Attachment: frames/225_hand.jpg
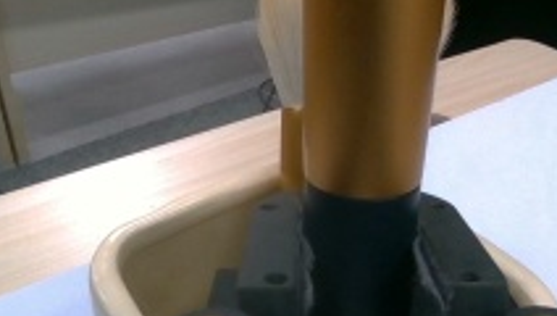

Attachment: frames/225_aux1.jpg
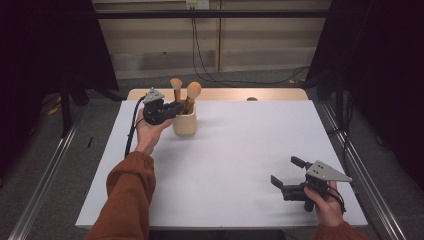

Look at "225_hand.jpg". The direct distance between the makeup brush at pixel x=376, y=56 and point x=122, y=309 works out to seven centimetres.
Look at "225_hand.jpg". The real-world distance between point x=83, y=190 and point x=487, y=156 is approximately twenty-six centimetres.
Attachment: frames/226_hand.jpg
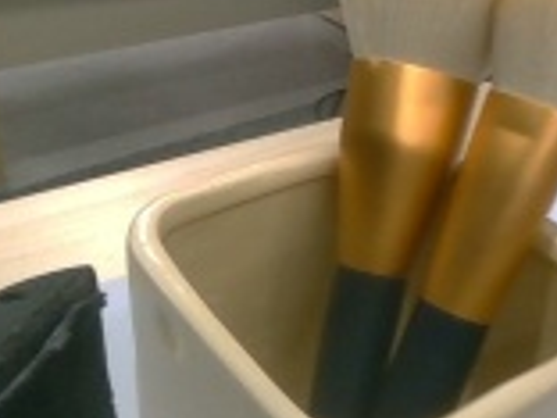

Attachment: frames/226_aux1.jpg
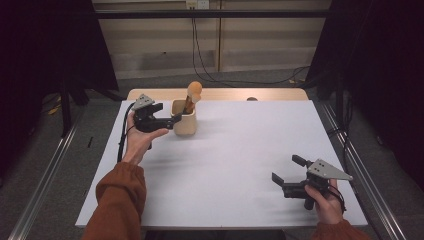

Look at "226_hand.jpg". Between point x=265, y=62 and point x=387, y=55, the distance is one hundred eighty-five centimetres.
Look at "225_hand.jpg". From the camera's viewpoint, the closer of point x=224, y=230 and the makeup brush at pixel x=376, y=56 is the makeup brush at pixel x=376, y=56.
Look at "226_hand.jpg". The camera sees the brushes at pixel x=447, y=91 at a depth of sixteen centimetres.
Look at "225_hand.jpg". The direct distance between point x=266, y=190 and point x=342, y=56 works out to eight centimetres.
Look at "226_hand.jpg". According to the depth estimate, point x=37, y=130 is one hundred sixty-two centimetres from the camera.
